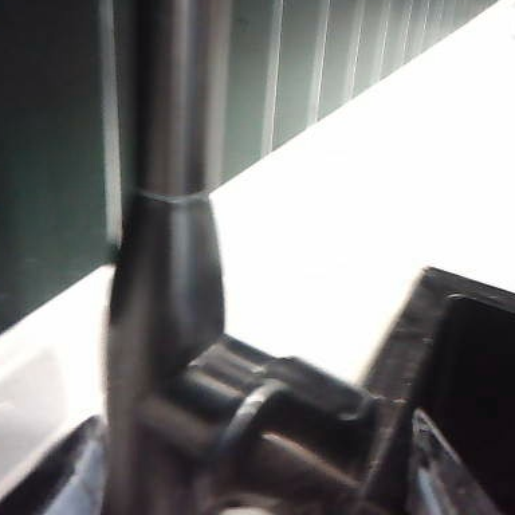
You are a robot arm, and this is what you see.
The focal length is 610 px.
> If a horizontal line swept down the image from its top edge, which would it touch first, the faucet @ (173, 73) or the lever handle @ (279, 409)?
the faucet
> To start with the leftmost of the two items in the image, which should the arm pick up, the faucet @ (173, 73) or the lever handle @ (279, 409)?
the faucet
> To make space for a caption beside the faucet @ (173, 73), away from the lever handle @ (279, 409), should the image be padded on the left or right edge?
left
